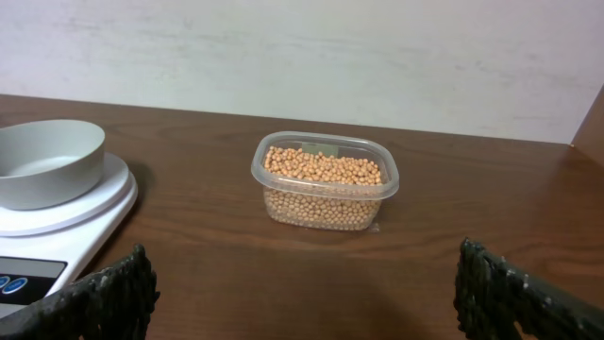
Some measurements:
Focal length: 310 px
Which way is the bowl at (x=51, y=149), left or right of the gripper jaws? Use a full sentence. Measured against the claw, the bowl at (x=51, y=149) lies left.
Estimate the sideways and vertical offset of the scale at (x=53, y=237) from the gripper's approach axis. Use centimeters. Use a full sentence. To center the scale at (x=53, y=237) on the tool axis, the gripper moves 22.6 centimeters left and 10.1 centimeters down.
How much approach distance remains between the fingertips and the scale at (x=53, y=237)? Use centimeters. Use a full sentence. To be level with the scale at (x=53, y=237), the gripper must still advance 15.3 centimeters.
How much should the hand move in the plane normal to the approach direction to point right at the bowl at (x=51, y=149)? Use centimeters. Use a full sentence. The in-plane displacement from the gripper axis to the bowl at (x=51, y=149) amounts to 28.3 centimeters left and 5.2 centimeters down.
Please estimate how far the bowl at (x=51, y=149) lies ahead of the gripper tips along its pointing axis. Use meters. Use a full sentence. The axial distance from the jaws to the bowl at (x=51, y=149) is 0.248 meters.
